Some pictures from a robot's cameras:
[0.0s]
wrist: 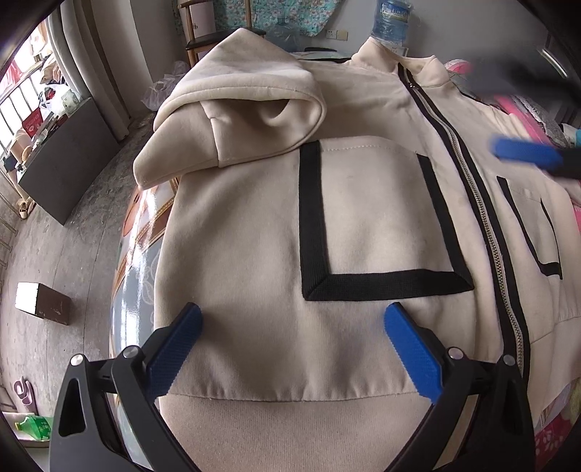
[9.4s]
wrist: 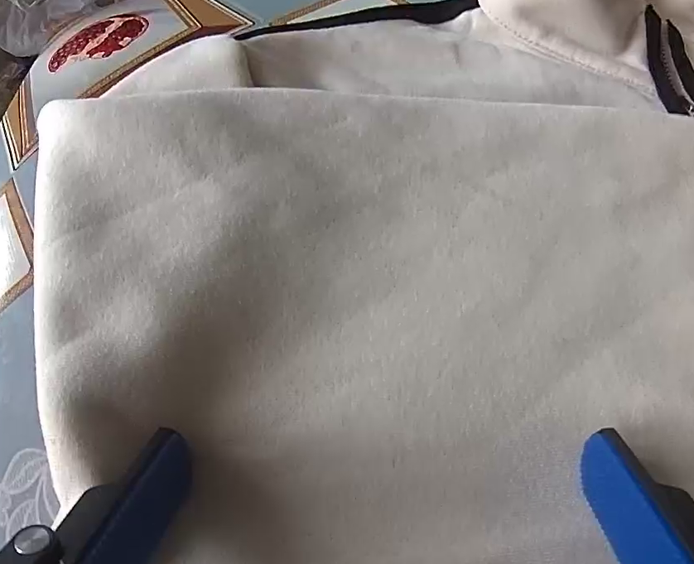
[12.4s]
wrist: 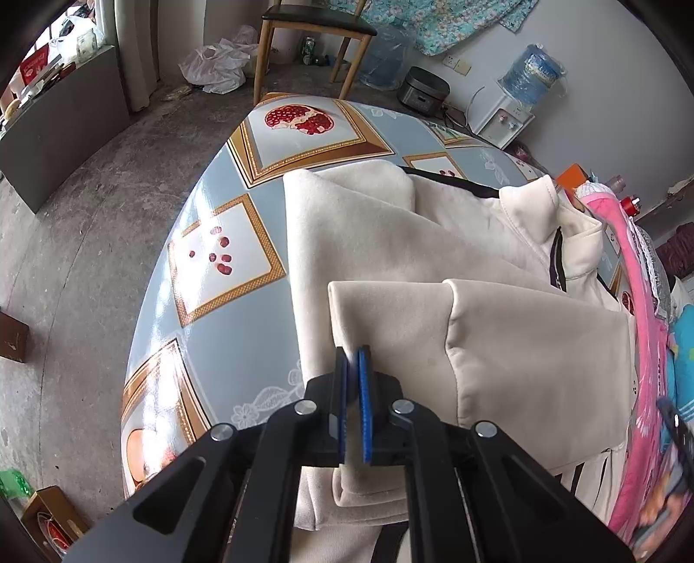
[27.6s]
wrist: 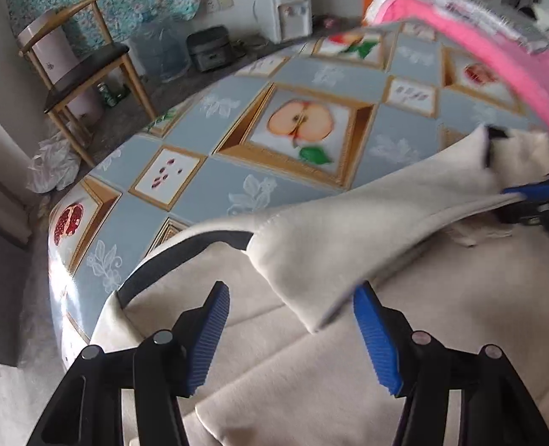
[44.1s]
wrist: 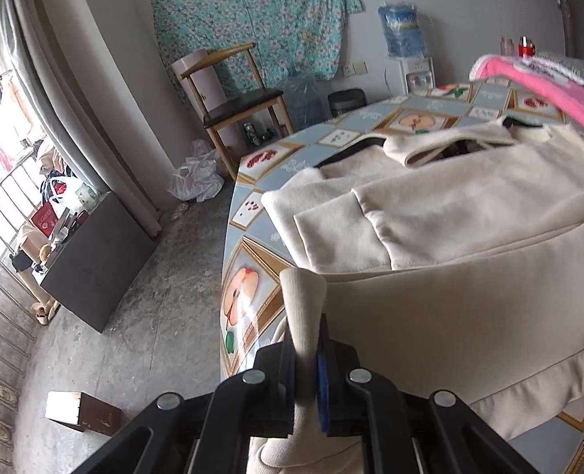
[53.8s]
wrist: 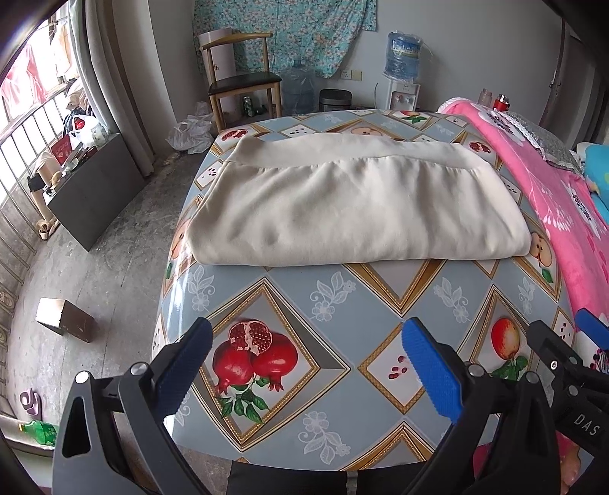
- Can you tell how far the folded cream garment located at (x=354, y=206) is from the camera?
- 11.4 inches.
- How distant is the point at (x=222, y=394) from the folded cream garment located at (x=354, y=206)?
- 10.4 inches.
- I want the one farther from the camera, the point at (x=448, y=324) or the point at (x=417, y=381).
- The point at (x=448, y=324).
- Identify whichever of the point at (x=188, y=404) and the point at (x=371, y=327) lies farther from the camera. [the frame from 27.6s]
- The point at (x=188, y=404).
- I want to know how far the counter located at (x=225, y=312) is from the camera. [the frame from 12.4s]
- 5.3 inches.
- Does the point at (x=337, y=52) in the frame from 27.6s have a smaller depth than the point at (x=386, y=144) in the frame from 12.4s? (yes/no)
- No.
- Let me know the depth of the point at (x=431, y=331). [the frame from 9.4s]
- 4.8 inches.
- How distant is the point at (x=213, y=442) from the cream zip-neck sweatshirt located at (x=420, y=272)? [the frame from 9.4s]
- 2.6 inches.
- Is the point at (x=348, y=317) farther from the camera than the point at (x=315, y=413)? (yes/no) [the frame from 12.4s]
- Yes.
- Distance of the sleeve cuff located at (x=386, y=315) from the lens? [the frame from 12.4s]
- 5.5 inches.
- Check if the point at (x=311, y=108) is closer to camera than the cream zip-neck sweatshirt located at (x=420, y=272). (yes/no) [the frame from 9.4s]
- No.
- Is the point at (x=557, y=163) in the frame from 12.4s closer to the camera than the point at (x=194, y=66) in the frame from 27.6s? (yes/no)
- No.
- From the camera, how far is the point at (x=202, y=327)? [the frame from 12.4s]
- 5.1 inches.
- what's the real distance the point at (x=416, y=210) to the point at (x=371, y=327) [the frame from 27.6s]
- 2.8 inches.
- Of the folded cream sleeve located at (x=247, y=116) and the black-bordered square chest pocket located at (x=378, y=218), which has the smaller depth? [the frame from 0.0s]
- The black-bordered square chest pocket.
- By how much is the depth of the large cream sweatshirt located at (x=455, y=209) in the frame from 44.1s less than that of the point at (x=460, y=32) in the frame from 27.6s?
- 2.4 inches.
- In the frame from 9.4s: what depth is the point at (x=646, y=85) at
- 7.3 inches.
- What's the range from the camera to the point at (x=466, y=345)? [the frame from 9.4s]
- 4.7 inches.
